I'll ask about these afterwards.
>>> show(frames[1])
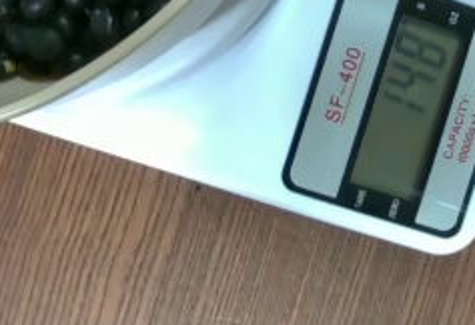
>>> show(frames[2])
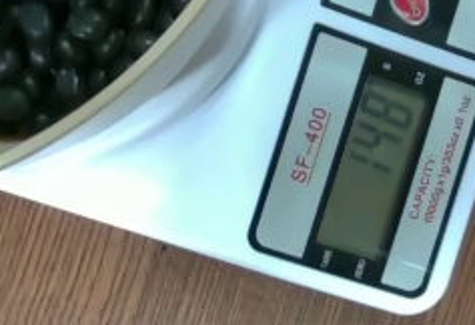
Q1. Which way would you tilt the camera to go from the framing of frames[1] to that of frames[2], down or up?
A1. up

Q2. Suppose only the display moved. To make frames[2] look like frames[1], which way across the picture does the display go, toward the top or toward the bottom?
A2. toward the top

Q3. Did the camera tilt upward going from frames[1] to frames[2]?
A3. yes

